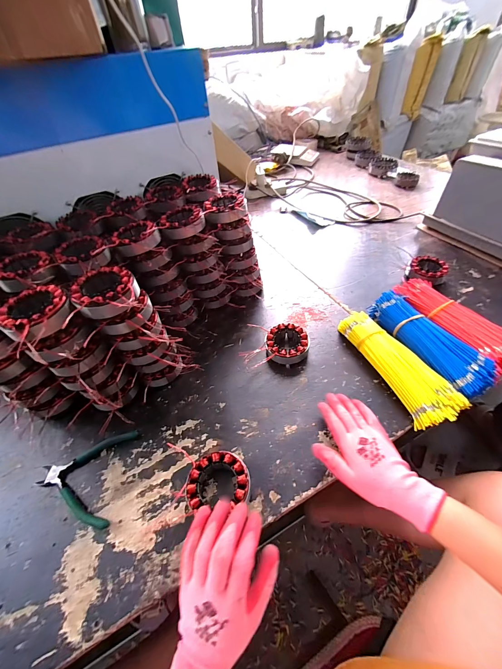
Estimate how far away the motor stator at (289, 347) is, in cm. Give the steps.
Edge pixels: (264, 344), (309, 344)
Physical size ≈ 9.3 cm
Size in pixels = 309 - 264 = 45 px
Focal length ≈ 270 px
Distance from the camera = focal length * physical size / size in pixels = 270 * 9.3 / 45 = 55.8 cm
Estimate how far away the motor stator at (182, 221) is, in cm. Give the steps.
Edge pixels: (159, 228), (203, 213)
Physical size ≈ 9.4 cm
Size in pixels = sqrt((203 - 159)^2 + (228 - 213)^2) = 46 px
Distance from the camera = focal length * physical size / size in pixels = 270 * 9.4 / 46 = 55.2 cm
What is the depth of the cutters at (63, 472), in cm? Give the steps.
Edge pixels: (132, 431), (99, 530)
Physical size ≈ 16.4 cm
Size in pixels = sqrt((132 - 99)^2 + (530 - 431)^2) = 104 px
Distance from the camera = focal length * physical size / size in pixels = 270 * 16.4 / 104 = 42.6 cm
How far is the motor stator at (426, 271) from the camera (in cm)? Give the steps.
Edge pixels: (408, 265), (446, 275)
Physical size ≈ 9.9 cm
Size in pixels = sqrt((446 - 408)^2 + (275 - 265)^2) = 39 px
Distance from the camera = focal length * physical size / size in pixels = 270 * 9.9 / 39 = 68.5 cm
